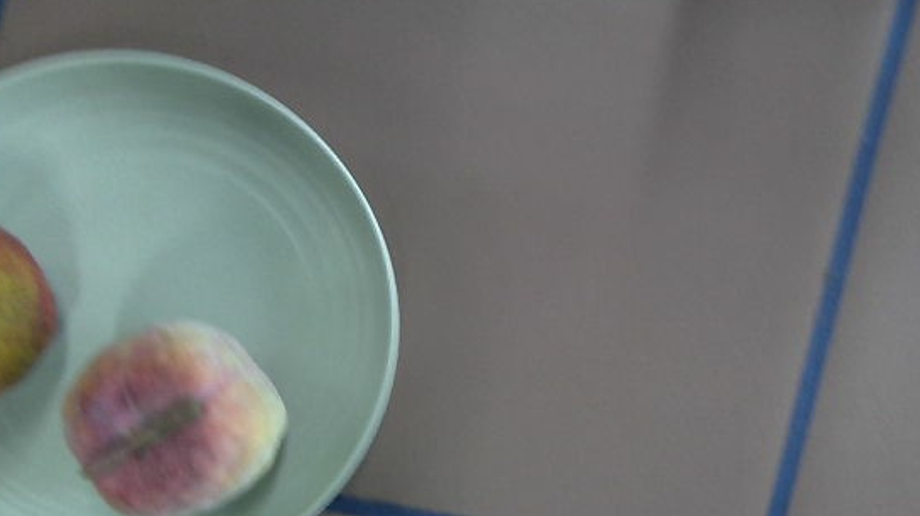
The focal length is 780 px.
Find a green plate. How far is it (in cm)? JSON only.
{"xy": [167, 194], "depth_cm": 34.2}
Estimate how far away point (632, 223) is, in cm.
36.2
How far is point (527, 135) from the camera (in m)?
0.358
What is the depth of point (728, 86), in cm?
36.3
